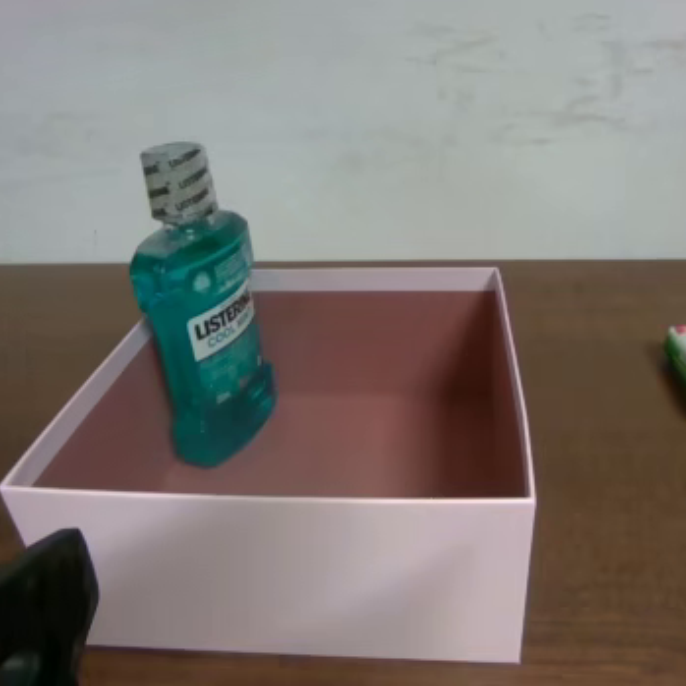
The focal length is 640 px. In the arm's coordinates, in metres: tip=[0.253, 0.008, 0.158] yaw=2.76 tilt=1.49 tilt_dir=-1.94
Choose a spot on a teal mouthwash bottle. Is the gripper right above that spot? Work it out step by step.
Teal mouthwash bottle: at (193, 260)
Spot straight below the gripper: below the image
Offset right in the image ≈ -0.104 m
Offset up in the image ≈ 0.222 m
Image right, in the arm's axes = (cos(yaw), sin(yaw)) = (cos(2.76), sin(2.76)) = (-0.928, 0.372)
Image up, in the arm's axes = (-sin(yaw), cos(yaw)) = (-0.372, -0.928)
Move = offset right × image right + offset up × image up = -0.104 × (-0.928, 0.372) + 0.222 × (-0.372, -0.928) = (0.014, -0.245) m
New position = tip + move = (0.253, 0.008) + (0.014, -0.245) = (0.267, -0.237) m
Distance to move = √(0.014² + (-0.245)²) = 0.245 m
Lined up (within 0.02 m)? 0.245 ≥ 0.02, so no
